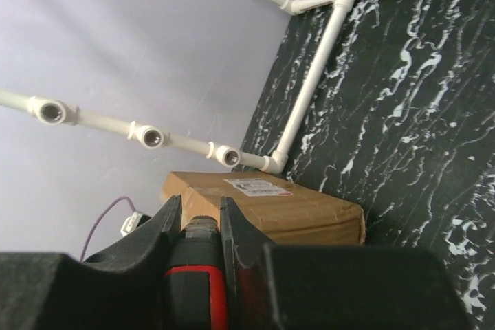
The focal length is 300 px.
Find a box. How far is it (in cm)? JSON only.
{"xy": [302, 216], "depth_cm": 35.9}
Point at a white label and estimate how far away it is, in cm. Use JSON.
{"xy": [254, 187], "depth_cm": 48.4}
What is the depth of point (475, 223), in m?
0.316
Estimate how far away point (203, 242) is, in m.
0.100
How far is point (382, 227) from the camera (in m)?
0.408
